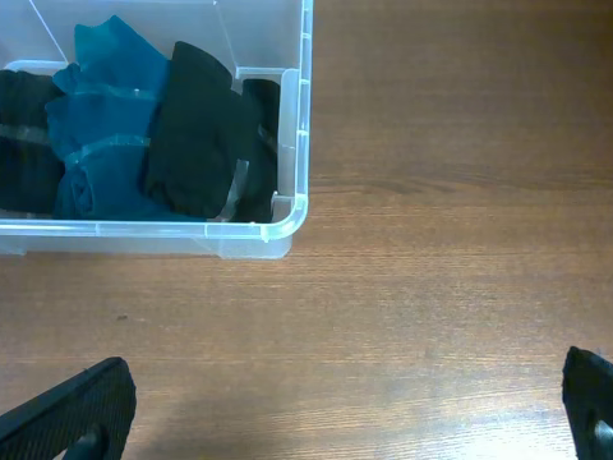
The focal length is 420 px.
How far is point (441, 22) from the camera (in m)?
0.562
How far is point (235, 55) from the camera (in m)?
0.499
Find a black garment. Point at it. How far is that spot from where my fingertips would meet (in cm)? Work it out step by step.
Where the fingertips would meet: at (328, 380), depth: about 9.5 cm
Black garment: at (14, 168), depth: about 40.9 cm
Ahead = object depth - fingertip depth = 40.9 - 9.5 = 31.4 cm
Right of the fingertips: about -31.4 cm
Down from the fingertips: about -9.5 cm
Straight-line distance = sqrt(ahead^2 + right^2 + down^2) = sqrt(31.4^2 + (-31.4)^2 + (-9.5)^2) = 45.4 cm
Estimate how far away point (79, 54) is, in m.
0.424
